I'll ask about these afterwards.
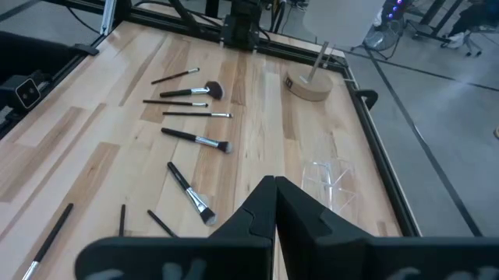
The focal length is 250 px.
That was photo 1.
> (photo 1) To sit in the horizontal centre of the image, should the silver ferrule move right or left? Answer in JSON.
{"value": "right"}
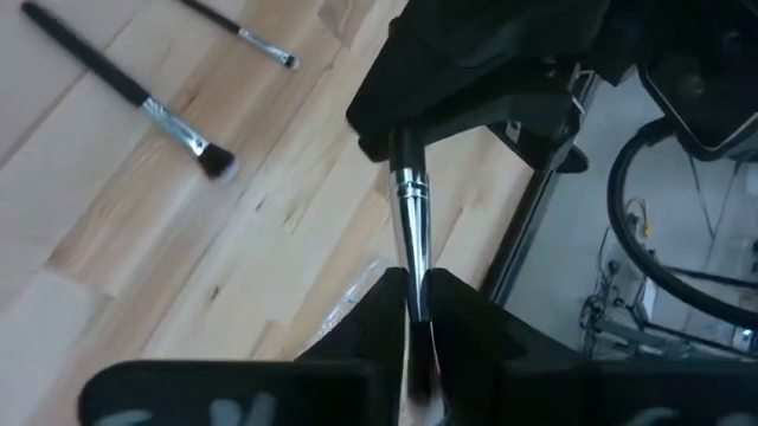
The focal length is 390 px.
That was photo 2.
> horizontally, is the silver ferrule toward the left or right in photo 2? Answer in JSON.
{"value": "left"}
